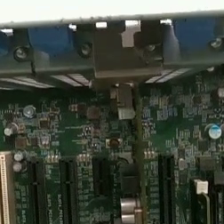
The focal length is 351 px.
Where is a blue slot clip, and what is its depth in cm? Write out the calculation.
Location: (40, 44)
Edge pixels: (30, 43), (72, 39)
Size in the image = sqrt((72 - 30)**2 + (43 - 39)**2) = 42 px
Physical size ~ 1.2 cm
Distance = focal length * physical size / size in the image = 351 * 1.2 / 42 = 10.0 cm
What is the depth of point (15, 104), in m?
0.221
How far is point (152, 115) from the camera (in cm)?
21.9
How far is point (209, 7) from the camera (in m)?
0.068
